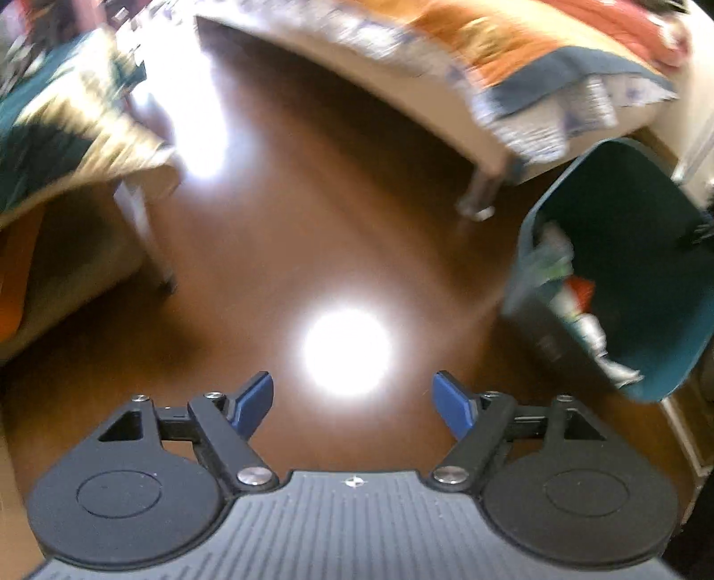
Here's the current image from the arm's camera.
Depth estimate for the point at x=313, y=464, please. Roughly 38.8 centimetres.
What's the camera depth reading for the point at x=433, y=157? Roughly 73.2 centimetres from the viewpoint.
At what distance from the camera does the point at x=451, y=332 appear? The point at x=451, y=332 sits about 50.4 centimetres away.
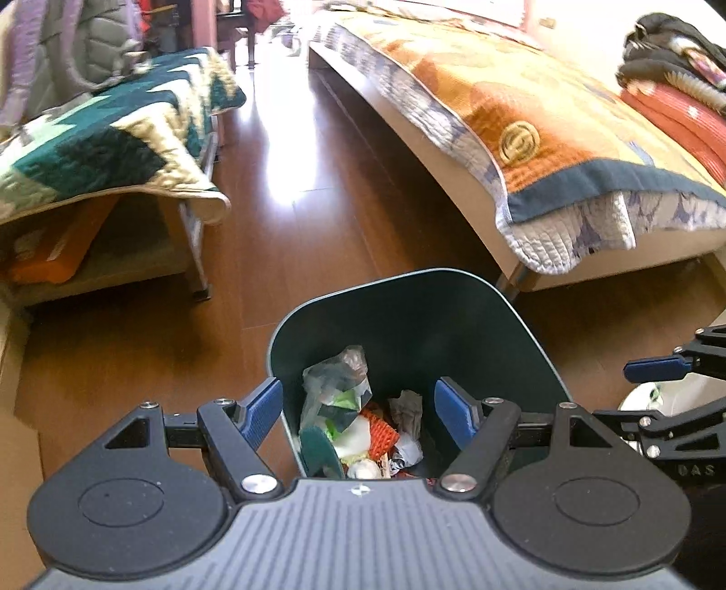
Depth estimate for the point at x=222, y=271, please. Roughly 72.0 centimetres.
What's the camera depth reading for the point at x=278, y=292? Roughly 69.5 centimetres from the viewpoint.
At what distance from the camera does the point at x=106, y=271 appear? The point at x=106, y=271 sits about 55.3 centimetres away.
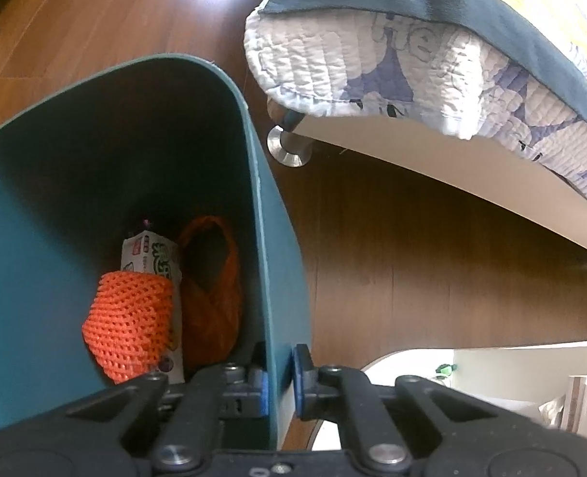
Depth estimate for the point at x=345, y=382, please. Roughly 8.9 centimetres.
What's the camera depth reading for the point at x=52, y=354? Roughly 17.6 centimetres from the viewpoint.
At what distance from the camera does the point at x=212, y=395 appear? The point at x=212, y=395 sits about 7.9 centimetres away.
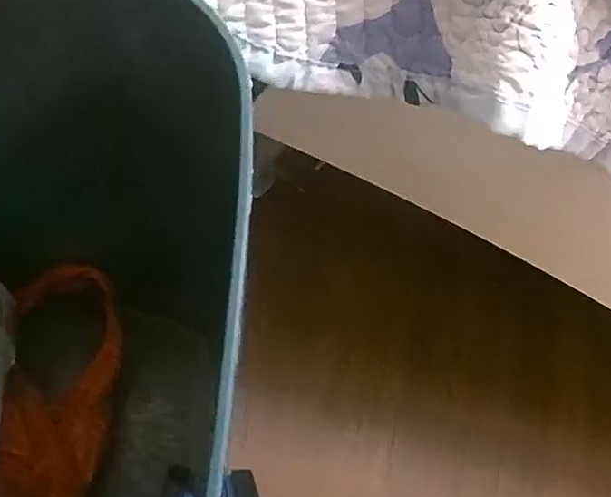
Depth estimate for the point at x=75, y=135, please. Roughly 19.7 centimetres.
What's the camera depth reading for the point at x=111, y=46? Roughly 16.3 centimetres from the viewpoint.
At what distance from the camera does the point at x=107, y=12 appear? The point at x=107, y=12 sits about 15.3 centimetres away.
